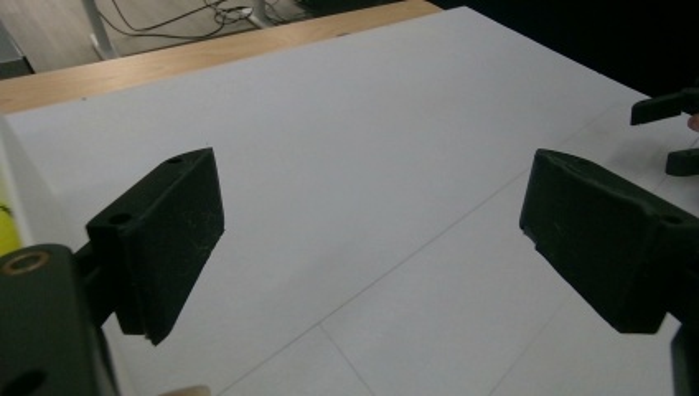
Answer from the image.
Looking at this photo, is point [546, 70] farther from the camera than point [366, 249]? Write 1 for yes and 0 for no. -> 1
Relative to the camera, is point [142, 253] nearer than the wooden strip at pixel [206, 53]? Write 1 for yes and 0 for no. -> 1
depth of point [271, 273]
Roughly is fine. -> ~235 mm
